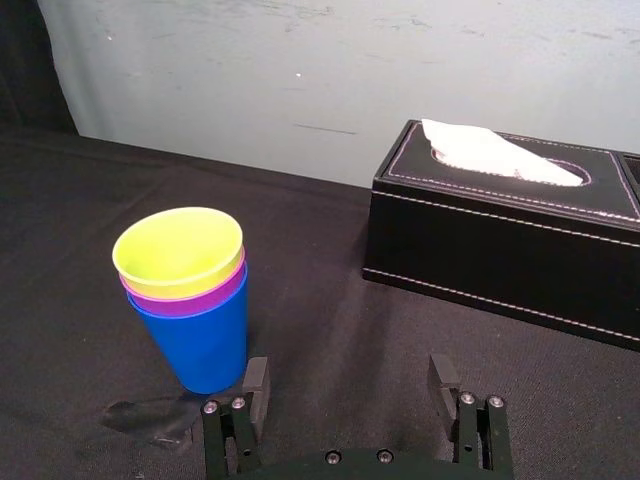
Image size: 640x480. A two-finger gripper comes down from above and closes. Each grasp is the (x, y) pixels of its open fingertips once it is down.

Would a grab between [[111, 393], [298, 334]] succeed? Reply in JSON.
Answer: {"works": false, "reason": "misses"}

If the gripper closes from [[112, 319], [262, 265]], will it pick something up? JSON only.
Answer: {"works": true}

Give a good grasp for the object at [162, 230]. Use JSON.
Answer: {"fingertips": [[107, 304], [263, 262]]}

